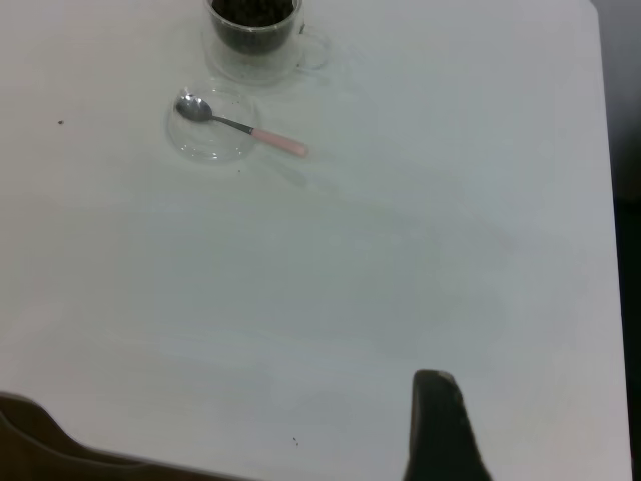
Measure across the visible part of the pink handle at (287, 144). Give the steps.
Physical size ≈ 5.5 cm
Edge pixels: (253, 131), (307, 153)
Size in the image = sqrt((307 - 253)^2 + (153 - 131)^2) = 58 px
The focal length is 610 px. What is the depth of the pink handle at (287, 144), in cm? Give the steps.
Distance from the camera = focal length * physical size / size in the image = 610 * 5.5 / 58 = 57.8 cm
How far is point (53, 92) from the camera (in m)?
0.57
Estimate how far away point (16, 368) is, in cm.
45.0
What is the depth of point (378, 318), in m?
0.49
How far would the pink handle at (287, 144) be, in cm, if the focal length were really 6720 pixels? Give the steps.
Distance from the camera = focal length * physical size / size in the image = 6720 * 5.5 / 58 = 637.2 cm
